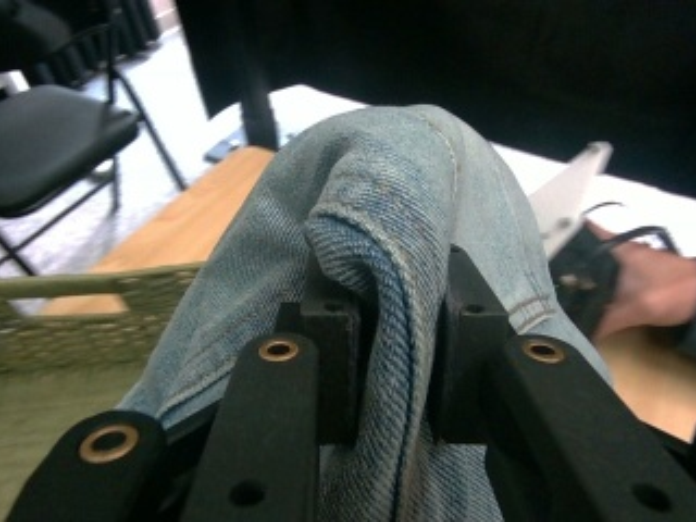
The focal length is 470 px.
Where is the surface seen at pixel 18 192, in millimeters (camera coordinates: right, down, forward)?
(-619, -129, 869)

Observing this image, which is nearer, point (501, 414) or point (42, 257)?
point (501, 414)

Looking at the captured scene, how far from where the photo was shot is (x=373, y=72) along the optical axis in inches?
54.60

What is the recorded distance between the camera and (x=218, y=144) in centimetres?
172.5

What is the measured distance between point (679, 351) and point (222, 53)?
53.77 inches

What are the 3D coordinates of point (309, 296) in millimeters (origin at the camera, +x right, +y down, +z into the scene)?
(-7, 6, 84)

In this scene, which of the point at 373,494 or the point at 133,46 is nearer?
the point at 373,494

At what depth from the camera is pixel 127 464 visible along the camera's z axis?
0.054m

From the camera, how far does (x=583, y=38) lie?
3.237 feet

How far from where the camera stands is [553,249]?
0.320 m

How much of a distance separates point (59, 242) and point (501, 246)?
1.502 meters

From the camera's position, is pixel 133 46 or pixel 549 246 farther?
pixel 133 46

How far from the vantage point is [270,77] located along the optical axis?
1512mm

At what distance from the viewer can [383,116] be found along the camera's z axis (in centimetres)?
11.4

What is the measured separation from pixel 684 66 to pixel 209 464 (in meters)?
1.158

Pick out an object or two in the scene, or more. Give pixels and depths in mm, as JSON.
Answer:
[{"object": "basket wall", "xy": [9, 316], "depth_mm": 352}, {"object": "jeans", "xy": [401, 283], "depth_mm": 79}]

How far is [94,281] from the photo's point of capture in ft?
1.082

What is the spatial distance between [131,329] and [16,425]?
0.397ft
